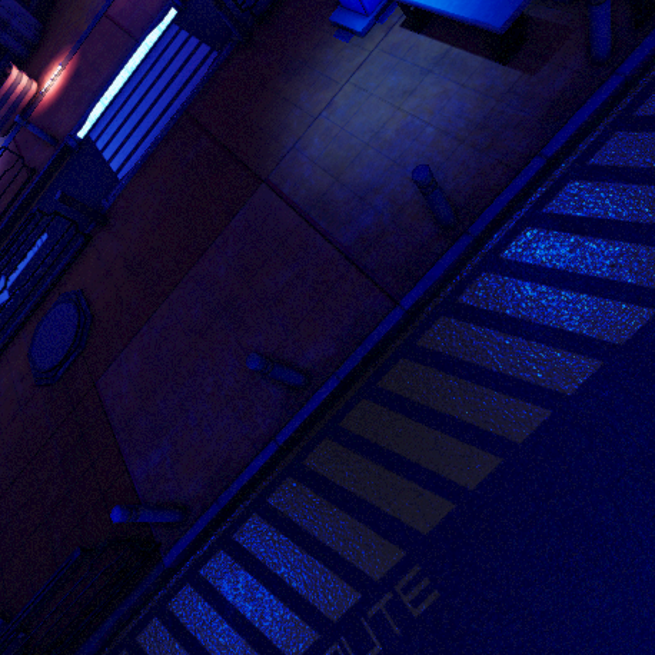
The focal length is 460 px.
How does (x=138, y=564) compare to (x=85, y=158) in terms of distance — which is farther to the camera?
(x=85, y=158)

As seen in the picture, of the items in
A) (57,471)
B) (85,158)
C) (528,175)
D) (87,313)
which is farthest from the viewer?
(85,158)

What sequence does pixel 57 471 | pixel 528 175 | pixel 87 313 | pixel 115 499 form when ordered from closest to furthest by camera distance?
pixel 528 175
pixel 115 499
pixel 57 471
pixel 87 313

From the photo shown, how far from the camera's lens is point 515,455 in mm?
4768

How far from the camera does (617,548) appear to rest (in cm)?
403

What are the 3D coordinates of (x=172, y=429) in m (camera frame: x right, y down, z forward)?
(-2.47, 1.66, 7.40)

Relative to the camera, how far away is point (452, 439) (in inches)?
204

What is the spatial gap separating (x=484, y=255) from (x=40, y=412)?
360 inches

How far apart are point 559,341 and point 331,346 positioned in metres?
2.86

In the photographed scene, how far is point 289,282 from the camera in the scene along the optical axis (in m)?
7.13

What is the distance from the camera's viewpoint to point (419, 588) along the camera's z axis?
190 inches

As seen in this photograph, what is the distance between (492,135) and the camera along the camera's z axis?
609 centimetres

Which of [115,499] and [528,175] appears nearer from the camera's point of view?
[528,175]

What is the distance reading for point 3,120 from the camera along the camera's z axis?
636 inches

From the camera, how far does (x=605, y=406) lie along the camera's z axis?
4483 millimetres

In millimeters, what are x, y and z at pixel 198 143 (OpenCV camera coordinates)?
(-2662, -3799, 9866)

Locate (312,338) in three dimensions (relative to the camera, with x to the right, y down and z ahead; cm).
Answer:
(-20, 16, 652)

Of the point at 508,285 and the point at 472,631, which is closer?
the point at 472,631

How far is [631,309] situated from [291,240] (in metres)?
4.81

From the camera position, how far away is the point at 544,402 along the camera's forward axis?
4799 millimetres

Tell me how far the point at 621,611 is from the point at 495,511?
132 cm

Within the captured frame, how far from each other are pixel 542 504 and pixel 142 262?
833 centimetres

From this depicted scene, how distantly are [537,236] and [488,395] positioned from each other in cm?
203
